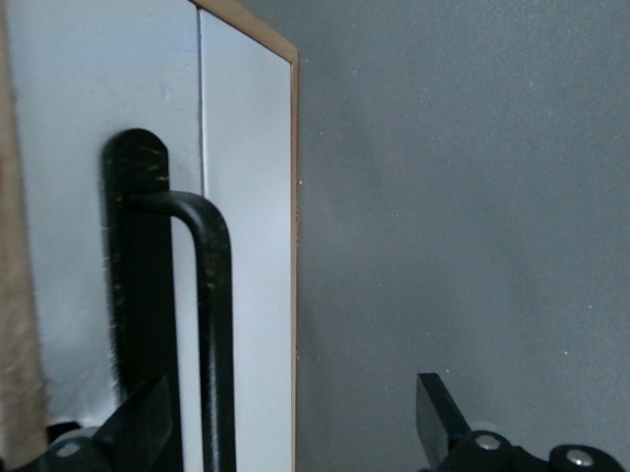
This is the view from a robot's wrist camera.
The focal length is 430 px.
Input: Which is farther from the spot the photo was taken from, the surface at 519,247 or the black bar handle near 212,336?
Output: the surface at 519,247
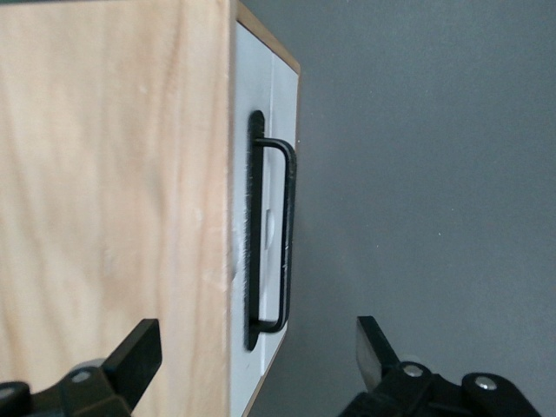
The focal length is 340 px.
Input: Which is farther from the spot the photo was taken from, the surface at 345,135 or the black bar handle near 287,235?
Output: the surface at 345,135
